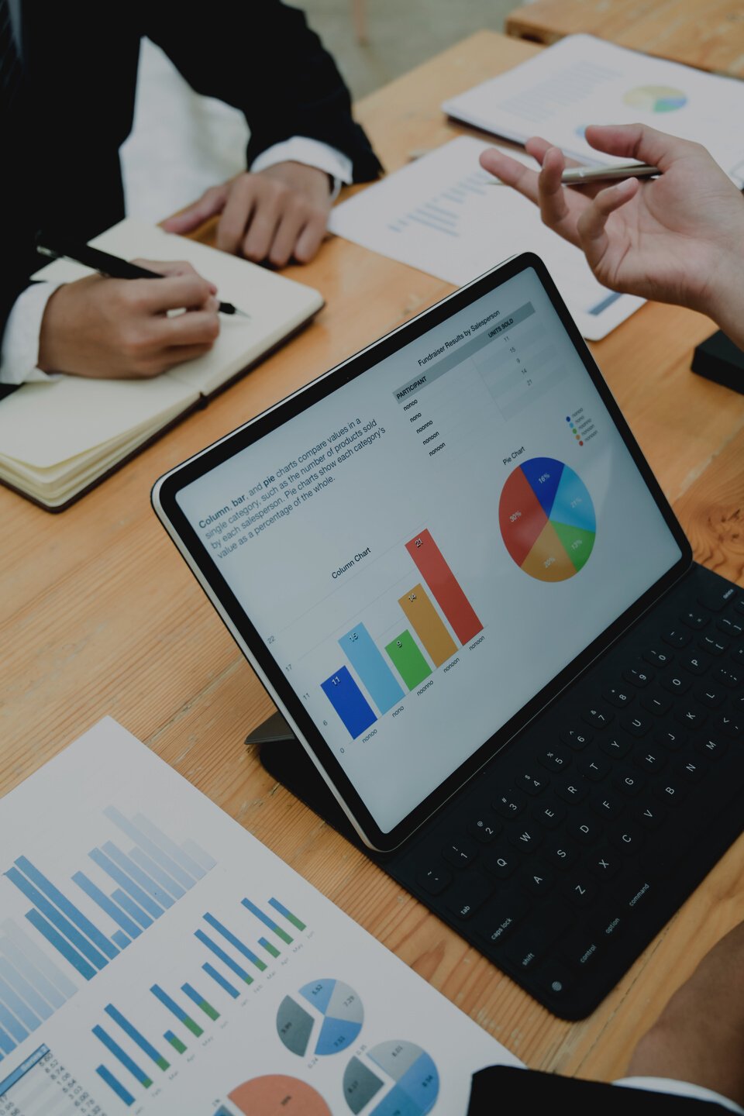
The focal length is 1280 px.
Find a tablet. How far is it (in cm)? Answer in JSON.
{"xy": [429, 544], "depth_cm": 65.2}
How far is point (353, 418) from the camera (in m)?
0.64
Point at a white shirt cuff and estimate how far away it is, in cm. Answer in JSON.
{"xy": [309, 159], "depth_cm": 106.1}
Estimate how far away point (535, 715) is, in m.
0.68
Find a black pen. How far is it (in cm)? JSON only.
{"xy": [109, 265], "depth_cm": 87.4}
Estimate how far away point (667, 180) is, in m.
0.86
